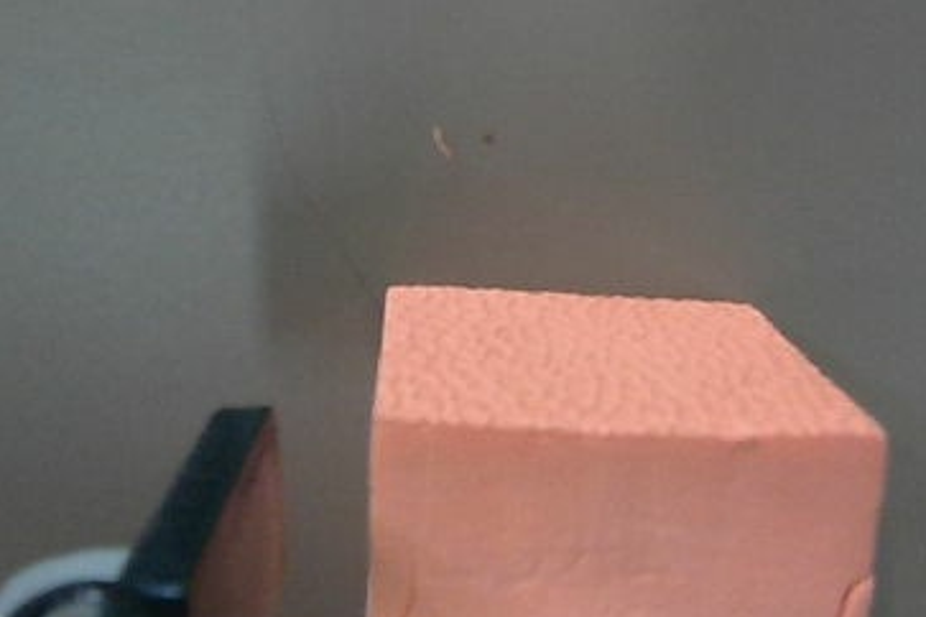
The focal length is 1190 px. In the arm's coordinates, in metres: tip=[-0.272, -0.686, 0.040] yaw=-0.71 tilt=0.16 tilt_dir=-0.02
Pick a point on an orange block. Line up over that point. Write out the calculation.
Orange block: at (626, 493)
Where the gripper would land: (634, 441)
Error right in the picture ~ -0.005 m
Error up in the picture ~ 0.002 m
Picture right, in the arm's axes = (cos(yaw), sin(yaw)) = (cos(-0.71), sin(-0.71)) = (0.758, -0.652)
Picture up, in the arm's axes = (-sin(yaw), cos(yaw)) = (0.652, 0.758)
Move = error right * picture right + error up * picture up = -0.005 * (0.758, -0.652) + 0.002 * (0.652, 0.758) = (-0.002, 0.005) m
Goal = tip + move = (-0.272, -0.686) + (-0.002, 0.005) = (-0.274, -0.681) m
Distance to move = sqrt((-0.002)**2 + 0.005**2) = 0.005 m
Already lined up (within 0.02 m)? 0.005 < 0.02, so yes
